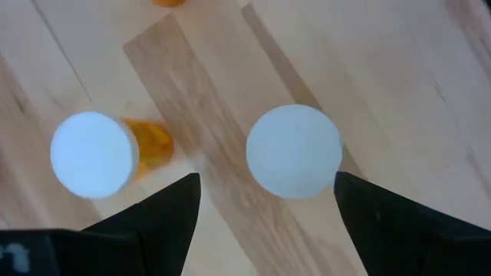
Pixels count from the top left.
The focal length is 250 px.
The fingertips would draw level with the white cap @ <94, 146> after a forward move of 0.019 meters.
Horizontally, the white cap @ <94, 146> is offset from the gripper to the left.
